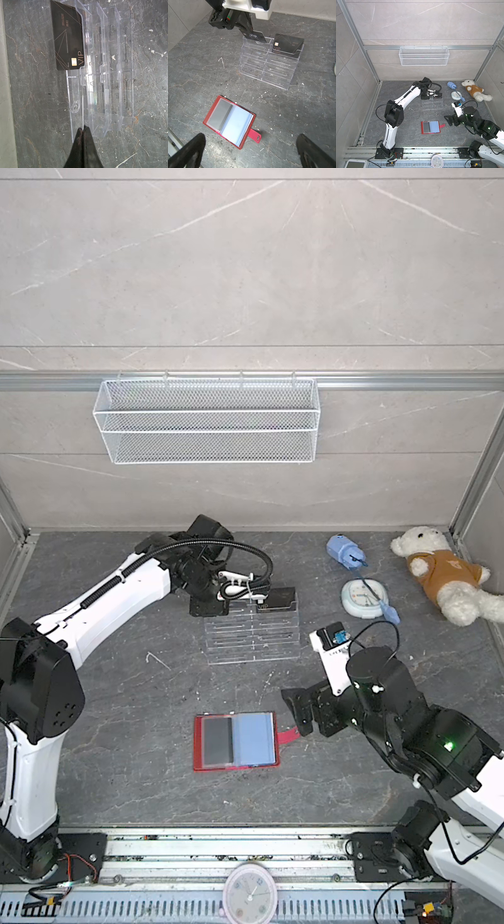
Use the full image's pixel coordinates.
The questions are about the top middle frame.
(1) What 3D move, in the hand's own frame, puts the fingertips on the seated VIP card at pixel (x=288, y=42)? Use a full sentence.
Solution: Measured from the fingertips in the gripper frame, the seated VIP card at pixel (x=288, y=42) lies 0.117 m right, 0.065 m up and 0.248 m forward.
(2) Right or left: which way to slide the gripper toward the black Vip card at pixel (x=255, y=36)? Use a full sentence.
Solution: To reach the black Vip card at pixel (x=255, y=36), the hand has to go right.
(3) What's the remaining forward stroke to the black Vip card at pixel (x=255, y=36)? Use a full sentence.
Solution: To be level with the black Vip card at pixel (x=255, y=36), the gripper must still advance 0.276 m.
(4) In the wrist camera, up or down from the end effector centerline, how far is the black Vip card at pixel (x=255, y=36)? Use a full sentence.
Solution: The end-effector-frame vertical offset from the gripper line to the black Vip card at pixel (x=255, y=36) comes out to 0.078 m up.
